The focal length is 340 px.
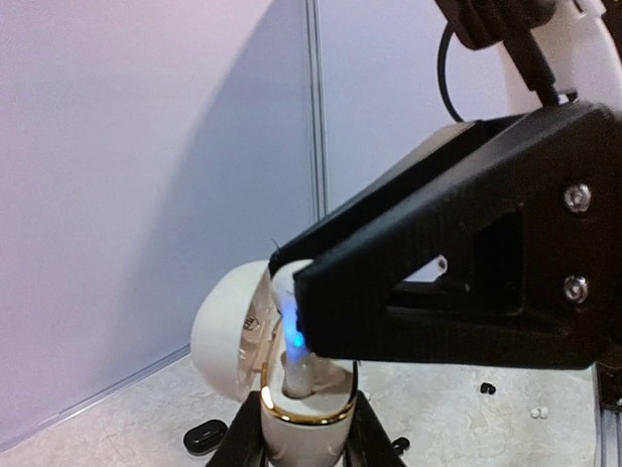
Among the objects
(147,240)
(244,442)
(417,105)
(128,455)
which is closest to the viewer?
(244,442)

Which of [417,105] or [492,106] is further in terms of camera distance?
[417,105]

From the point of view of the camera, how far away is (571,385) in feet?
1.401

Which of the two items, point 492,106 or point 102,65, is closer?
point 102,65

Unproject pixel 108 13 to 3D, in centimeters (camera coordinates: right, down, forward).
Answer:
(-33.0, -36.0, 41.3)

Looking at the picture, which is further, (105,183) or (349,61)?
(349,61)

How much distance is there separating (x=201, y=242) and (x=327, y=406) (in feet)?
2.079

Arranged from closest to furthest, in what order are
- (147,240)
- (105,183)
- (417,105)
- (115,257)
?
(105,183) → (115,257) → (147,240) → (417,105)

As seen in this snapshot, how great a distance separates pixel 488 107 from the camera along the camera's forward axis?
2.096 feet

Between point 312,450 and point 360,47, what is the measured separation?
885 millimetres

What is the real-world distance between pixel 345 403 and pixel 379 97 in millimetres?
825

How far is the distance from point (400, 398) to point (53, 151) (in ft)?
2.125

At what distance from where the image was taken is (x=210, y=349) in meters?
0.065

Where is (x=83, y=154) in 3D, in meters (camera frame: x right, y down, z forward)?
(-0.352, -0.121, 0.440)

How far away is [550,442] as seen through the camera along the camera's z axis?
0.337 m

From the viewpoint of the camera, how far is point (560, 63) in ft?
0.252

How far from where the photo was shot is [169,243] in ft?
1.967

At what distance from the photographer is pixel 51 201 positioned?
41.0cm

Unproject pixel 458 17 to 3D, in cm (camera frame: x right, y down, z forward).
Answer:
(4.6, -6.6, 8.5)

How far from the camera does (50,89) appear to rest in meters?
0.374

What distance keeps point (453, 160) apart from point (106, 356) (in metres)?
0.625

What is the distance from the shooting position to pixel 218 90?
2.077ft

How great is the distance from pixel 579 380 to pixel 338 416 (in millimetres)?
627
